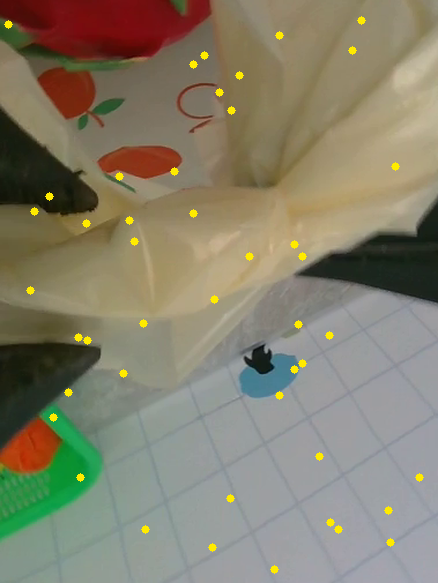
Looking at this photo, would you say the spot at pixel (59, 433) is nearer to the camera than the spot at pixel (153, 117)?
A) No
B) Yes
A
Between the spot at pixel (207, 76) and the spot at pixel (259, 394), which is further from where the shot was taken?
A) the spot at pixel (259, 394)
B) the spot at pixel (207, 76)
A
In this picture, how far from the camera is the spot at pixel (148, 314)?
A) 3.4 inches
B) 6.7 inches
A
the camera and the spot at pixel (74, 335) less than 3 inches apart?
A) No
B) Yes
A
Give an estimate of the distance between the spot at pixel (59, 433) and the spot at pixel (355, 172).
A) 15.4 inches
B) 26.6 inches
A
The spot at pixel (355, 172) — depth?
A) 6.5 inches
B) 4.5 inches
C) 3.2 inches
C
